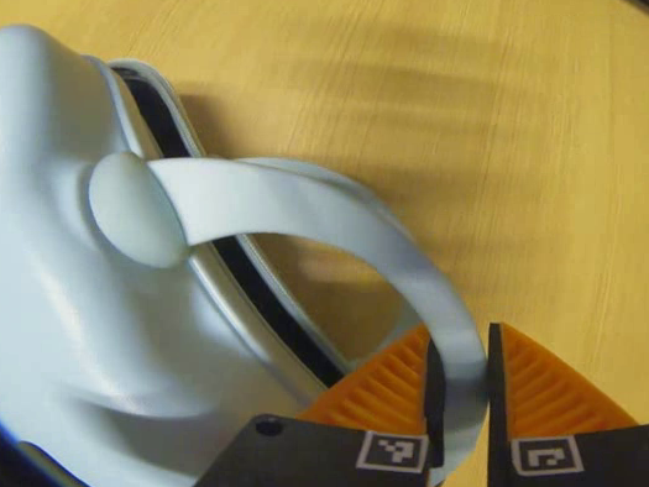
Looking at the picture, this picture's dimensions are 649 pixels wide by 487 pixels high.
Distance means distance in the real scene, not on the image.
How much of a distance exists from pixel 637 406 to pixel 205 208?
44.8 cm

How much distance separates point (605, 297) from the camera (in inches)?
11.13

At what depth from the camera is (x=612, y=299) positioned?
0.932 ft

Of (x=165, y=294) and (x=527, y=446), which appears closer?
(x=527, y=446)

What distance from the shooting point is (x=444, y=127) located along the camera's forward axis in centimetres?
25.9

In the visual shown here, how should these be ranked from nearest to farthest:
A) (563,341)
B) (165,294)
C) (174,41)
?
(165,294) < (174,41) < (563,341)

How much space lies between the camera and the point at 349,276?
0.237m

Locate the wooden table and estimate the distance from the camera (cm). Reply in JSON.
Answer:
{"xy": [490, 89], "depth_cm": 25.8}

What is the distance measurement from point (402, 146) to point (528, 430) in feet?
0.729

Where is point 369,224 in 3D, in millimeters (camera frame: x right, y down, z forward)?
(12, -6, 103)

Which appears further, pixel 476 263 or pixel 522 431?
pixel 476 263

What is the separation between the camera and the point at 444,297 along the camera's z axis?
11.0 cm

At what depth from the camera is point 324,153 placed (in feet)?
0.829

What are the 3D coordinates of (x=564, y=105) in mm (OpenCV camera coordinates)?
(195, -129, 264)

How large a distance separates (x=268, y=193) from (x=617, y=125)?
340 millimetres

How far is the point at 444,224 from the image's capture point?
0.265 metres

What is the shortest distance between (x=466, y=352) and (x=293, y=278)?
0.132m

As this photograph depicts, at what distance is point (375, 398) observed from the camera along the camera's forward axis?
100 millimetres
